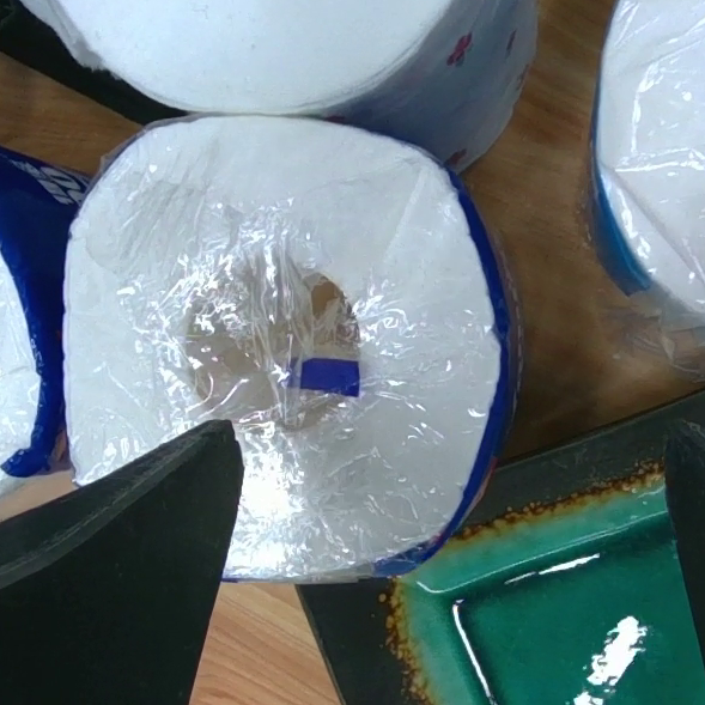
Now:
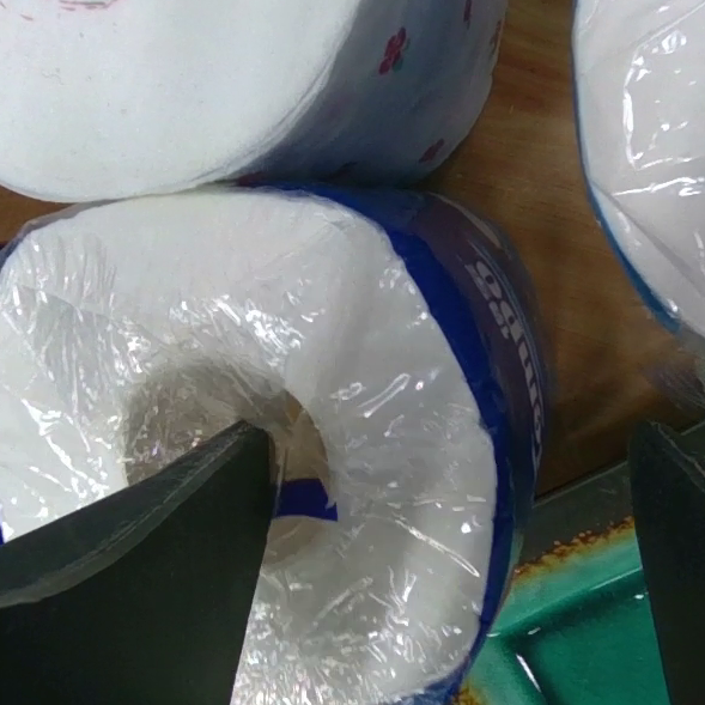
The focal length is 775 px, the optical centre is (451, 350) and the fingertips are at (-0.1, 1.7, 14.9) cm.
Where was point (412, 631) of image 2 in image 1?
[408, 491]
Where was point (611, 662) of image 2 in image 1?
[538, 631]
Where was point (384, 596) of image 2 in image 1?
[388, 463]
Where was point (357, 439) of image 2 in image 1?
[386, 330]
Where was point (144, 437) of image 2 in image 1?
[204, 308]
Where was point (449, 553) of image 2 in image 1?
[448, 432]
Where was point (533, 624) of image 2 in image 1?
[472, 588]
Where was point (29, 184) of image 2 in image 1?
[161, 90]
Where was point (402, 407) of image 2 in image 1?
[429, 308]
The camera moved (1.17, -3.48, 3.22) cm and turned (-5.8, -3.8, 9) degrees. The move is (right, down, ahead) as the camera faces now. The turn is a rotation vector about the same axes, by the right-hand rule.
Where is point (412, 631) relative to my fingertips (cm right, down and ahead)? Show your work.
Match in image 1: (408, 491)
Lens distortion: small
Corrected for the turn = (408, 491) rotated by (5.8, 3.8, -9) degrees = (476, 412)
Disparity in y = 412 - 631 = -219 px
Pixels from centre = 412 - 350 = 62 px
Depth = (focal length * move down - pixels from centre * move ahead) / disparity = (775 * (-3.48) - 62 * 3.22) / (-219) = (-2697 - 199.64) / (-219) = -2896.64 / (-219) = 13.2 cm
Right of the camera = (x - centre x) * depth / focal length = (412 - 451) * 13.2 / 775 = -0.7 cm
Down from the camera = (y - centre y) * depth / focal length = (631 - 350) * 13.2 / 775 = 4.8 cm
From the fingertips = (right, down, depth) - fingertips = (-0.7, 4.8, 13.2) - (-0.1, 1.7, 14.9) = (-0.6, 3.1, -1.7) cm
Would closing now pinch that exact spot? maybe
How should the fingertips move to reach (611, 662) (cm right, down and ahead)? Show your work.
Match in image 1: (538, 631)
Lens distortion: small
Corrected for the turn = (538, 631) rotated by (5.8, 3.8, -9) degrees = (623, 527)
Disparity in y = 527 - 662 = -135 px
Pixels from centre = 527 - 350 = 177 px
Depth = (focal length * move down - pixels from centre * move ahead) / disparity = (775 * (-3.48) - 177 * 3.22) / (-135) = (-2697 - 569.94) / (-135) = -3266.94 / (-135) = 24.2 cm
Right of the camera = (x - centre x) * depth / focal length = (611 - 451) * 24.2 / 775 = 5.0 cm
Down from the camera = (y - centre y) * depth / focal length = (662 - 350) * 24.2 / 775 = 9.7 cm
From the fingertips = (right, down, depth) - fingertips = (5.0, 9.7, 24.2) - (-0.1, 1.7, 14.9) = (5.1, 8.0, 9.3) cm
Would closing now pinch that exact spot? no
